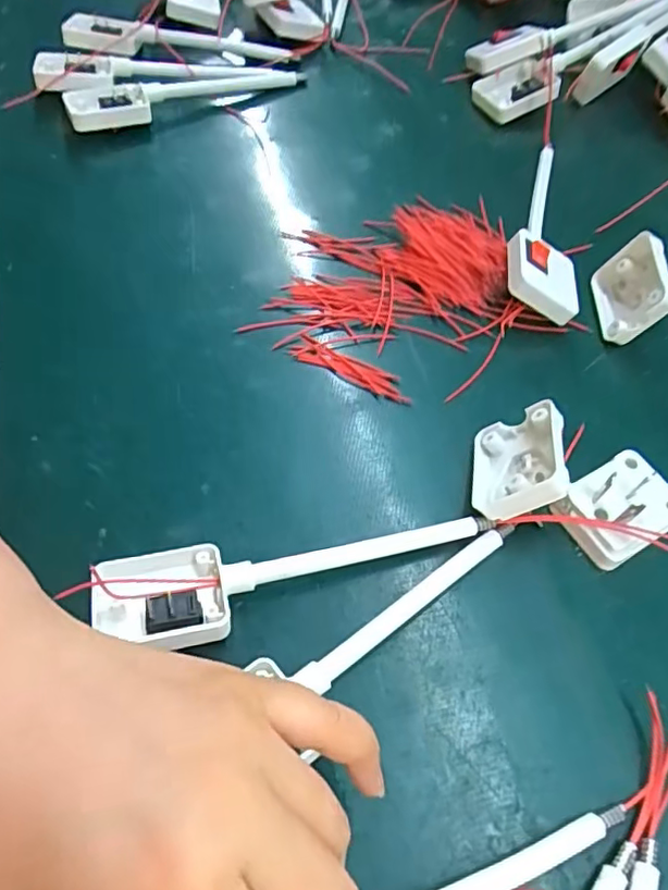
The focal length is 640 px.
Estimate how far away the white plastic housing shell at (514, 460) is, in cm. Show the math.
Endpoints: (531, 405), (530, 513)
True span ≈ 4.5 cm
Span in the image = √((531 - 530)² + (513 - 405)²) = 108 px
Distance from the camera = focal length · true span / span in the image = 640 · 4.5 / 108 = 26.7 cm
